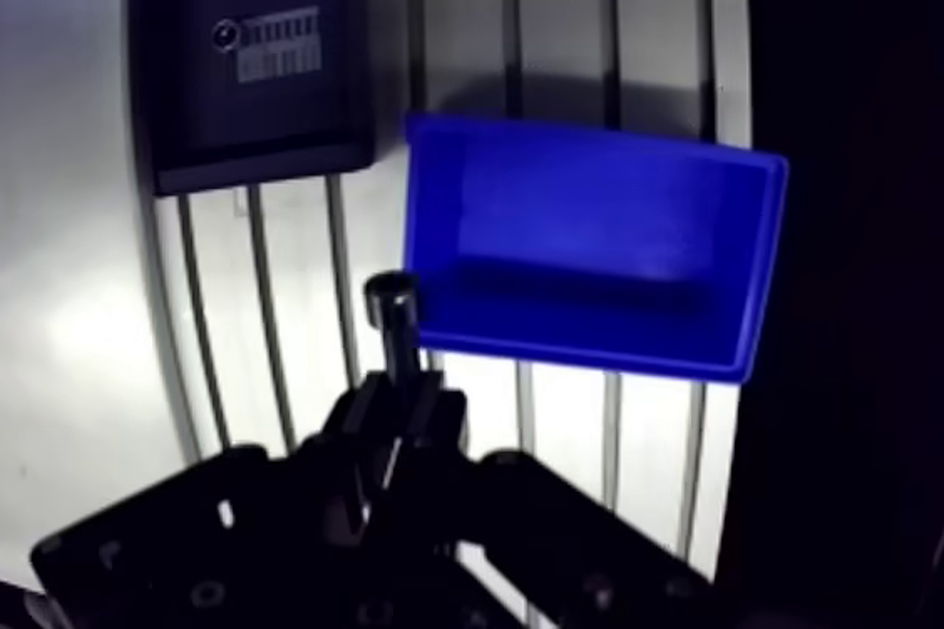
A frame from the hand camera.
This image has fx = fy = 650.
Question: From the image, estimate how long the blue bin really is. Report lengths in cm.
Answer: 16.9 centimetres

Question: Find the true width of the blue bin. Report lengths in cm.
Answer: 10.0 centimetres

